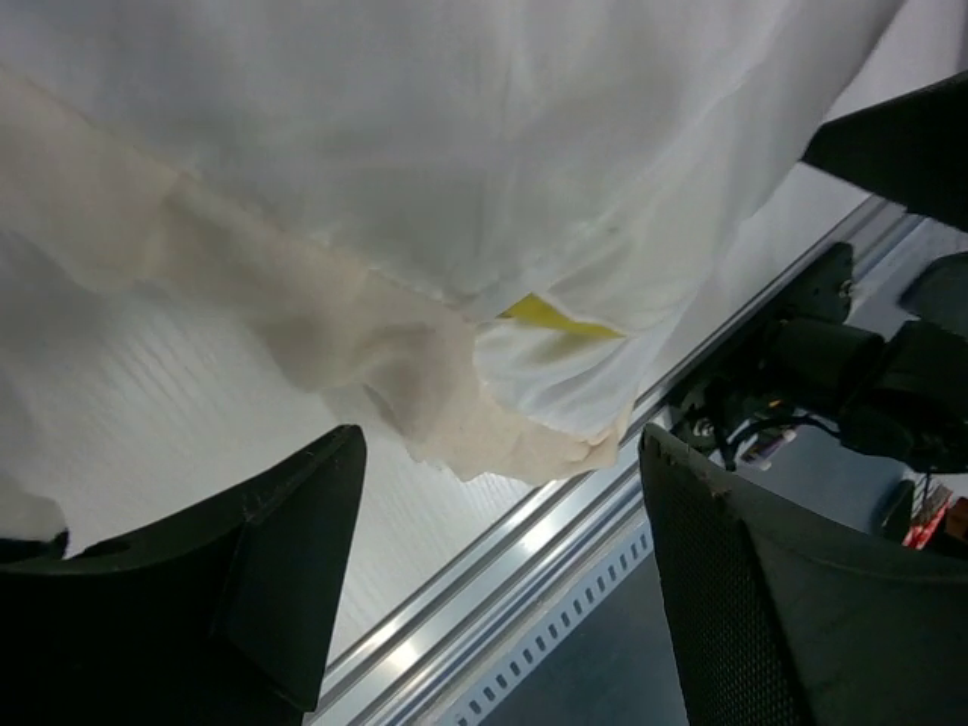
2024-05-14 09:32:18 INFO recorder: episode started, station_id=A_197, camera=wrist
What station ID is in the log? A_197
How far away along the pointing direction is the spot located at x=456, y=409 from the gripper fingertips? 6 cm
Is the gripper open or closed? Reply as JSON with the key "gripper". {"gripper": "open"}
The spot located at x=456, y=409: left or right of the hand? Left
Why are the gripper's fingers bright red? They're black, not red.
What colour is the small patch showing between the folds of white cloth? The small patch is yellow.
